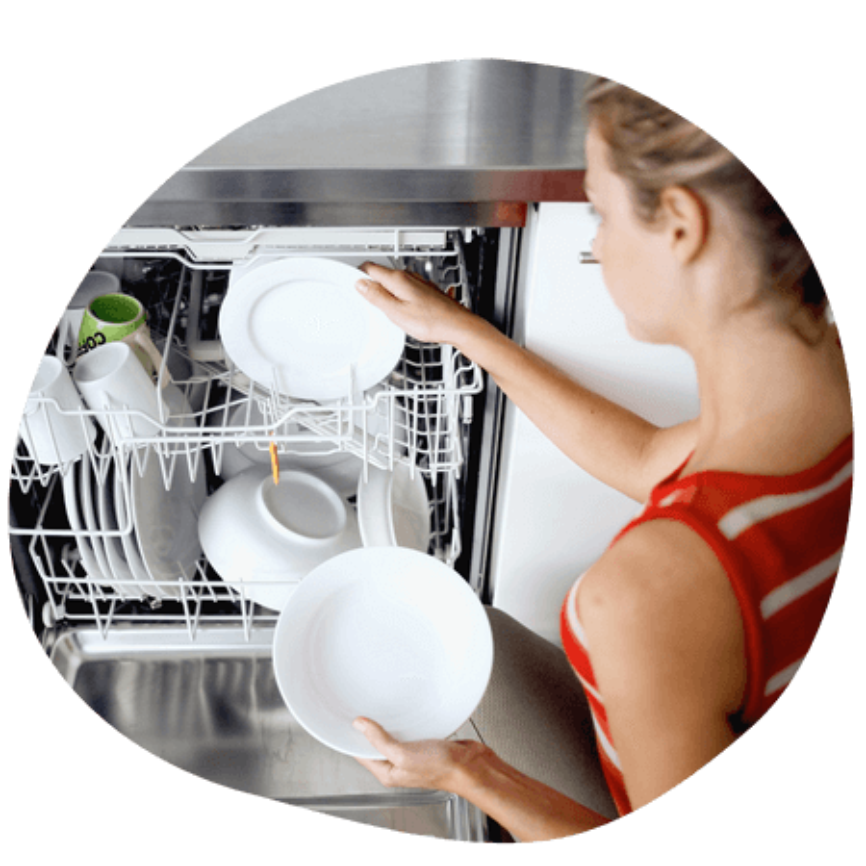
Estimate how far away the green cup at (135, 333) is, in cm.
101.7
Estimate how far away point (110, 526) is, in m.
1.11
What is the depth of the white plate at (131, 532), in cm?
111.2
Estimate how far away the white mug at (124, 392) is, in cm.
100.1
